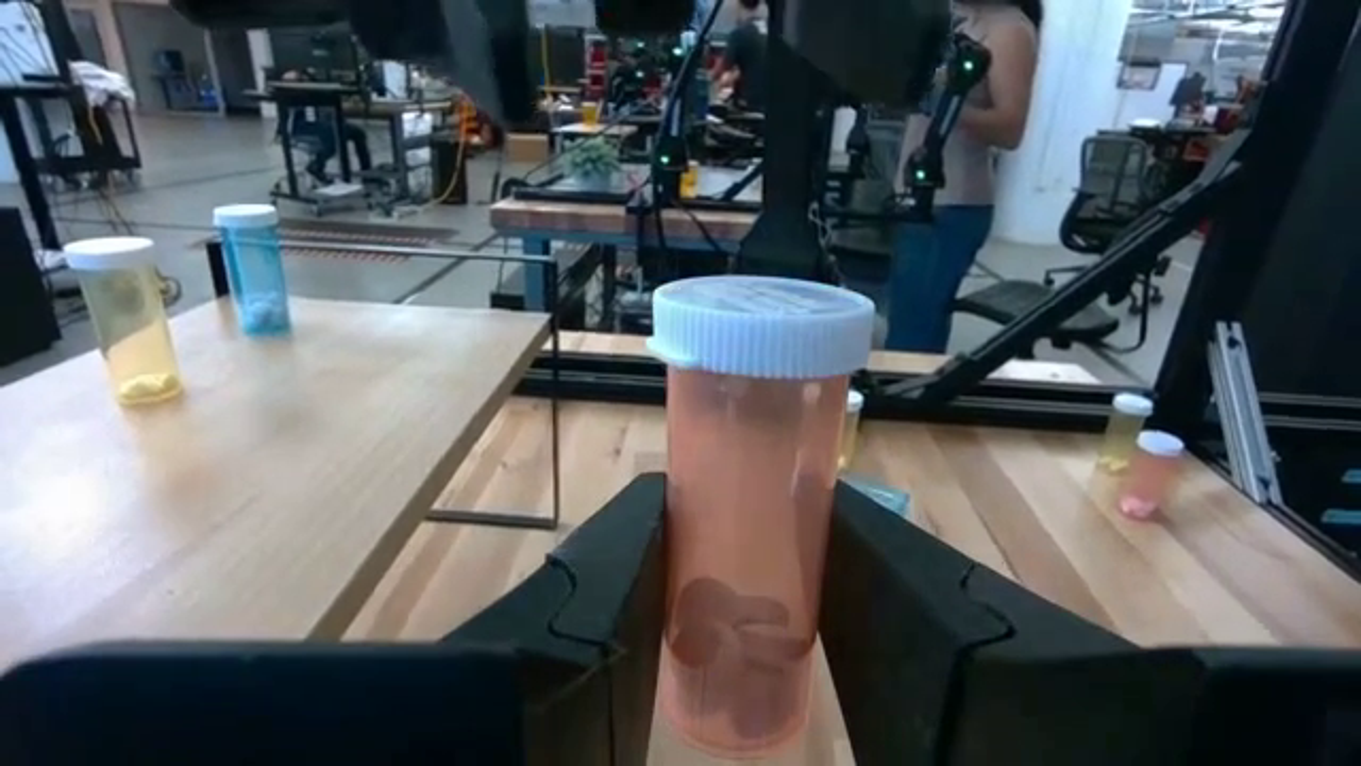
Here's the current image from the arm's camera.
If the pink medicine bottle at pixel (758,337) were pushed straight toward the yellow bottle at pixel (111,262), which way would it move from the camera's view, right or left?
left
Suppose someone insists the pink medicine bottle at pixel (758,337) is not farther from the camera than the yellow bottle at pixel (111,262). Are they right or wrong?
right
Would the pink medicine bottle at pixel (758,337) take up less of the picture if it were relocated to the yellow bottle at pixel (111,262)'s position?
yes
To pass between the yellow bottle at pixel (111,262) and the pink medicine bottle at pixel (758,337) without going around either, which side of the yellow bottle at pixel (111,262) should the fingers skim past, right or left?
right
